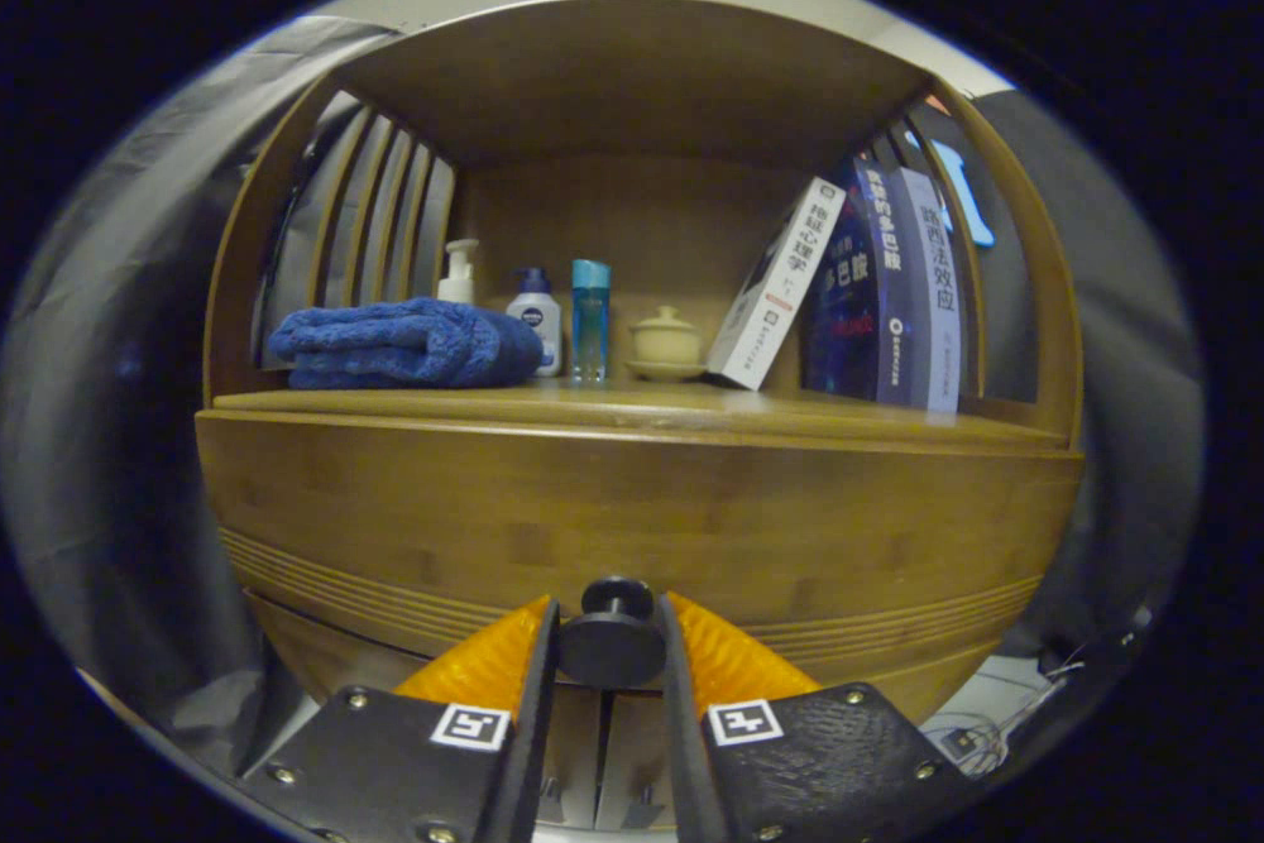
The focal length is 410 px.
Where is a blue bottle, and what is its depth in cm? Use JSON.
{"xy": [589, 320], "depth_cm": 40.4}
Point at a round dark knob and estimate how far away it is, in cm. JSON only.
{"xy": [613, 633], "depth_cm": 11.6}
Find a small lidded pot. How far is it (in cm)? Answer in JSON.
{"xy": [665, 341], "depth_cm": 37.8}
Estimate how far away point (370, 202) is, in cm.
28.1
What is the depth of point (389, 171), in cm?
29.8
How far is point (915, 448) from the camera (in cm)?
14.0
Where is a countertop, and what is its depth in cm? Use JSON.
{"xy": [676, 415], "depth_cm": 14.5}
